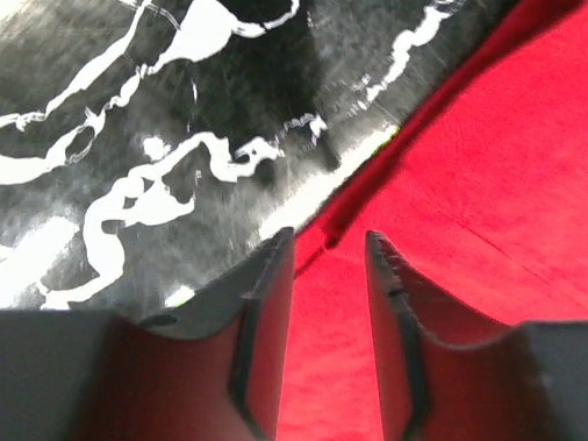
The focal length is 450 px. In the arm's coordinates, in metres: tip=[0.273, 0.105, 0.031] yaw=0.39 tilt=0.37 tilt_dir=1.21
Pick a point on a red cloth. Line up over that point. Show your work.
Red cloth: pixel (540, 190)
Where the gripper would land: (315, 203)
Gap right in the image ≈ 0.095 m
Gap up in the image ≈ -0.006 m (as if seen from straight overhead; perspective puts the point's pixel above the landing spot)
Image right, in the arm's axes = (cos(yaw), sin(yaw)) = (cos(0.39), sin(0.39)) = (0.925, 0.380)
Image up, in the arm's axes = (-sin(yaw), cos(yaw)) = (-0.380, 0.925)
Move = gap right · image right + gap up · image up = 0.095 · (0.925, 0.380) + (-0.006) · (-0.380, 0.925) = (0.090, 0.031) m
New position = tip + move = (0.273, 0.105) + (0.090, 0.031) = (0.363, 0.136) m
Distance to move = √(0.090² + 0.031²) = 0.095 m
Lined up before moving (within 0.02 m)? 0.095 ≥ 0.02, so no
